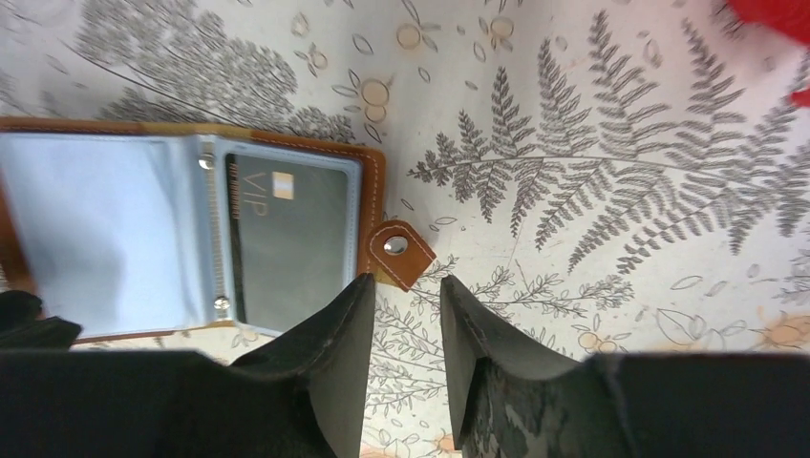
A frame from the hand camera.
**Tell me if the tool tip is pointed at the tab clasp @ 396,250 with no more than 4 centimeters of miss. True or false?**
true

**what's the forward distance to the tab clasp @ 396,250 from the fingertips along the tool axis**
28 millimeters along the approach axis.

